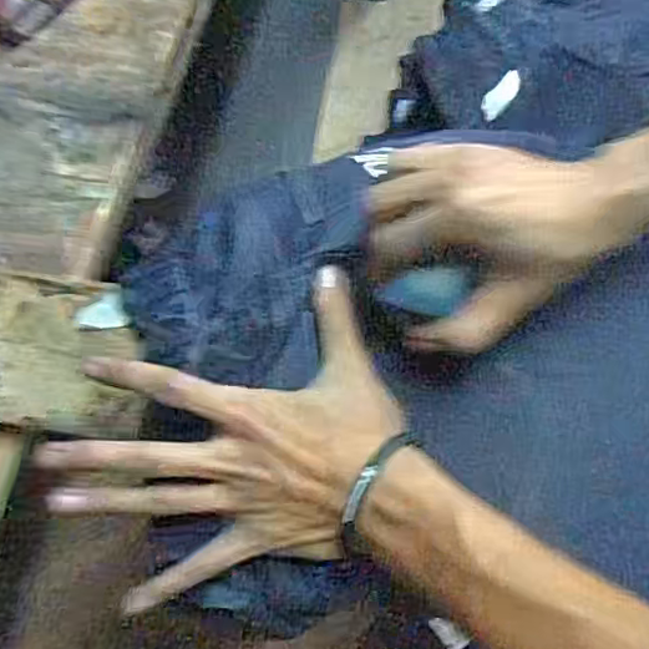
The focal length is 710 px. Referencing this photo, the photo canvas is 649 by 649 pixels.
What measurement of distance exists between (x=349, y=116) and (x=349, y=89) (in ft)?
0.17

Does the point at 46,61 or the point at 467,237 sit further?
the point at 46,61

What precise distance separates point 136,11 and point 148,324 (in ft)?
0.86

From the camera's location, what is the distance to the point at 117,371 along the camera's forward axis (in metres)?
0.40

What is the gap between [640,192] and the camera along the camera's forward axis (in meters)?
0.34

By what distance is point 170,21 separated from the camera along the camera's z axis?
1.795 feet

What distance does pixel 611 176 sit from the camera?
34.9 cm

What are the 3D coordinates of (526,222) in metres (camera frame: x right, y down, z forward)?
(0.102, -0.052, 0.346)

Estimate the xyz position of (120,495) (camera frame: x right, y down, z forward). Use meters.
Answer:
(-0.103, 0.087, 0.390)

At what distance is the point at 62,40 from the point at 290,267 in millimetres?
275

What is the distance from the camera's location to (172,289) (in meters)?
0.45

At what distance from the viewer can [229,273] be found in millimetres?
433

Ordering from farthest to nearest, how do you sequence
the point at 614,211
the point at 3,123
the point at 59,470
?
the point at 3,123
the point at 59,470
the point at 614,211

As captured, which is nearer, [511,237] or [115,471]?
[511,237]

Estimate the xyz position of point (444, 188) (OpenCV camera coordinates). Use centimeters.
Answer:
(6.2, -6.9, 35.4)

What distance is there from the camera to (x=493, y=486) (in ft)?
1.24

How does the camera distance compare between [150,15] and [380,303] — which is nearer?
[380,303]

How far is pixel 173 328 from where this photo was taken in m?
0.43

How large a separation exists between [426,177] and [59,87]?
1.035 feet

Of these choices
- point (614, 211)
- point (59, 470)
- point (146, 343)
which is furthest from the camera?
point (146, 343)

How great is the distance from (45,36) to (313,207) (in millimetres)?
265

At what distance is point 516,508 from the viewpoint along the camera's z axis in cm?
37.4

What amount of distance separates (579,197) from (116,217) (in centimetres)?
31.1
